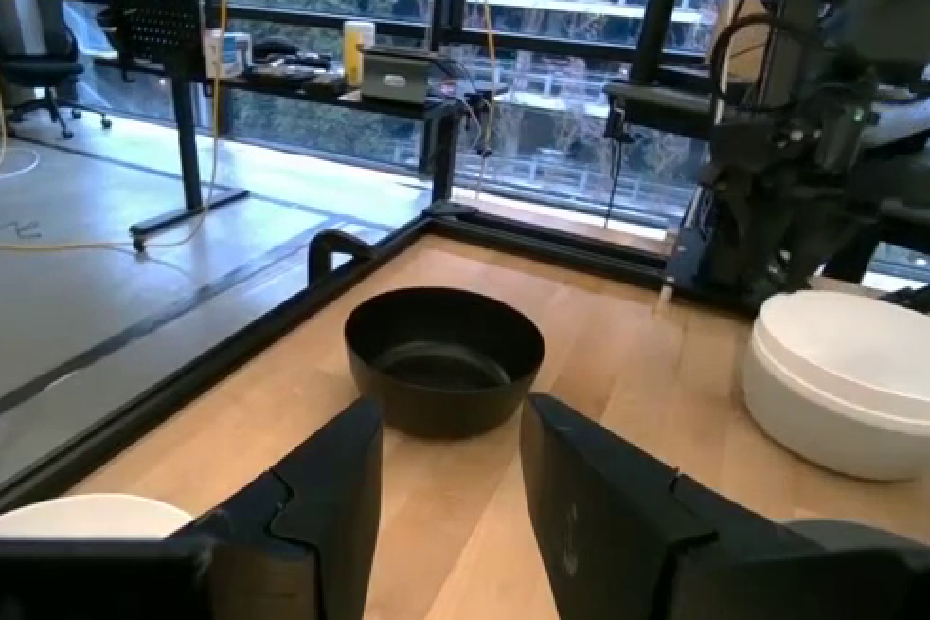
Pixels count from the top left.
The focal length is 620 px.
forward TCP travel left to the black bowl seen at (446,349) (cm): 41.8
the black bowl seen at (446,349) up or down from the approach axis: down
